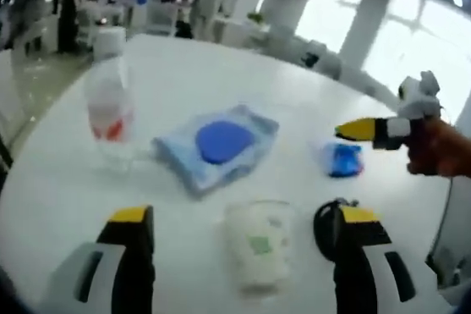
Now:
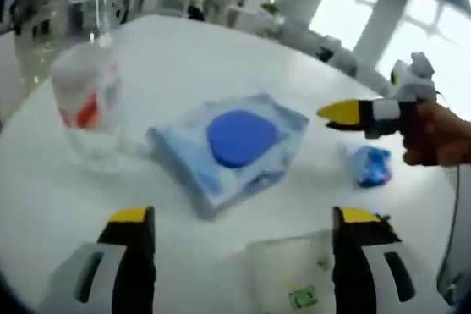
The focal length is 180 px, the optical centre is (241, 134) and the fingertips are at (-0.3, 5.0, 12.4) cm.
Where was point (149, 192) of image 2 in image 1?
[153, 184]
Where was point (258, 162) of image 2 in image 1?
[235, 159]
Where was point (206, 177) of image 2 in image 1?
[195, 171]
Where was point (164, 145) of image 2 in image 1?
[167, 150]
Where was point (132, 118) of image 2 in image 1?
[138, 131]
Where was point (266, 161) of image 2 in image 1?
[242, 157]
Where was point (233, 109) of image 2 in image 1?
[217, 120]
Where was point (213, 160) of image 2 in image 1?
[201, 159]
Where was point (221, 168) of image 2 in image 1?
[207, 164]
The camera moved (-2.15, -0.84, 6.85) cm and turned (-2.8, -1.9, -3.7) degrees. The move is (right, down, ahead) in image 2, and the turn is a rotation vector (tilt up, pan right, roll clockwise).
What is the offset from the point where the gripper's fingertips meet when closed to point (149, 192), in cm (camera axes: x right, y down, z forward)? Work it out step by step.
Match in image 1: (153, 184)
Lens distortion: too large to triangulate
Depth ≈ 14.3 cm
Right of the camera ≈ -8.4 cm
Down from the camera ≈ 5.3 cm
From the fingertips = (right, down, depth) − fingertips = (-8.4, 5.3, 14.3) − (-0.3, 5.0, 12.4) = (-8.1, 0.3, 1.9) cm
If I closed now, would that point be between the fingertips? no
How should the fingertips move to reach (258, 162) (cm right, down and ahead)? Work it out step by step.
Match in image 1: (235, 159)
Lens distortion: small
With the camera's turn undone = (235, 159) rotated by (2.8, 1.9, 3.7) degrees = (240, 150)
Disparity in x = 240 − 258 = -18 px
Pixels from centre = 240 − 241 = -1 px
Depth = (focal length × move right − pixels from centre × move ahead) ÷ disparity = (180 × (-2.15) − (-1) × 6.85) ÷ (-18) = (-387 − (-6.85)) ÷ (-18) = -380.15 ÷ (-18) = 21.1 cm
Right of the camera = (x − centre x) × depth ÷ focal length = (258 − 241) × 21.1 ÷ 180 = 2.0 cm
Down from the camera = (y − centre y) × depth ÷ focal length = (162 − 134) × 21.1 ÷ 180 = 3.3 cm
From the fingertips = (right, down, depth) − fingertips = (2.0, 3.3, 21.1) − (-0.3, 5.0, 12.4) = (2.3, -1.7, 8.7) cm
If I closed now, would that point be between the fingertips? no
